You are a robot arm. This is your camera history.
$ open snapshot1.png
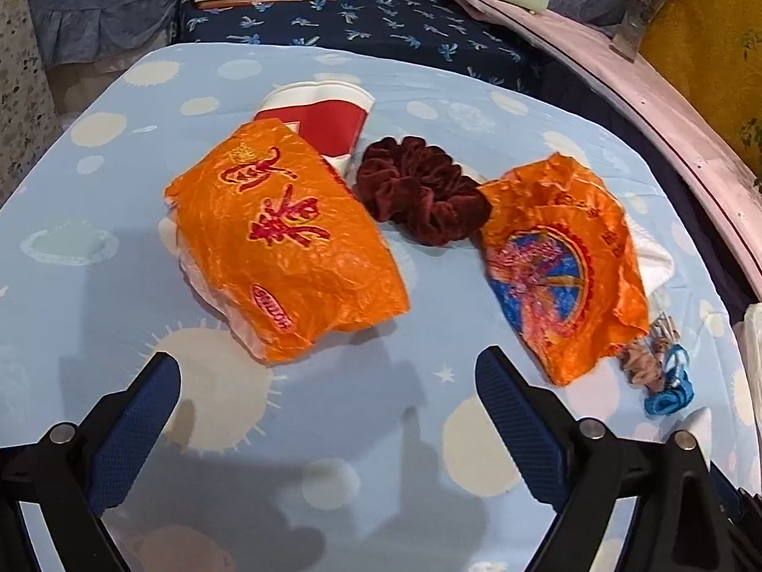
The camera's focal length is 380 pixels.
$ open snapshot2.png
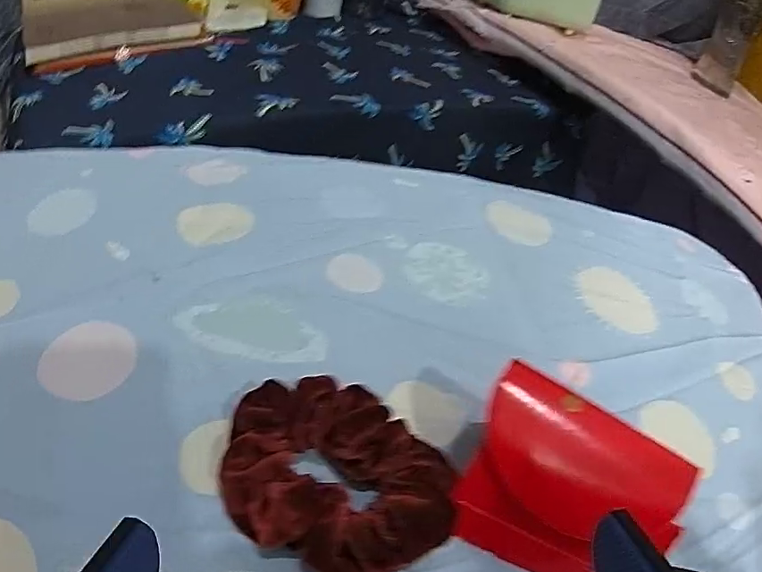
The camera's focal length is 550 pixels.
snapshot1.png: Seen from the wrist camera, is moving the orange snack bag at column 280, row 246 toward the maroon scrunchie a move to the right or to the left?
right
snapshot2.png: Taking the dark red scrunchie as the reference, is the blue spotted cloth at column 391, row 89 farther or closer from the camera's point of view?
farther
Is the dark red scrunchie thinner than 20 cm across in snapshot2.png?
yes
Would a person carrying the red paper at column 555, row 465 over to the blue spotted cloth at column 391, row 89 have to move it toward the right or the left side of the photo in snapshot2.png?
left
